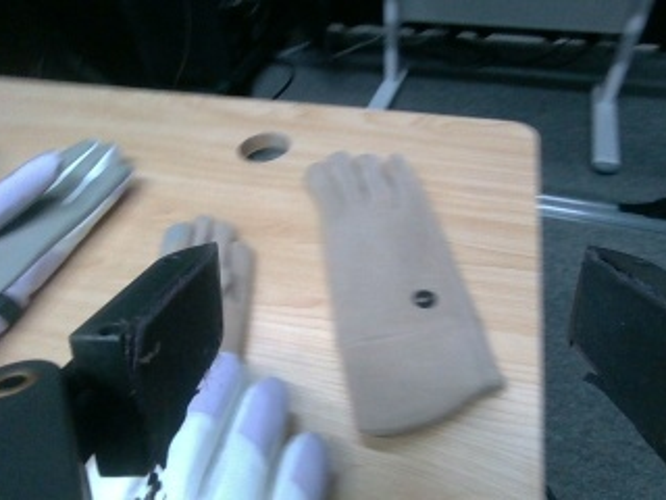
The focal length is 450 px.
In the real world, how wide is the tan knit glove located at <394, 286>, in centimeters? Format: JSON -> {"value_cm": 8.6}
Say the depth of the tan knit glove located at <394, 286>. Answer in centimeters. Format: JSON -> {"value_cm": 29.3}
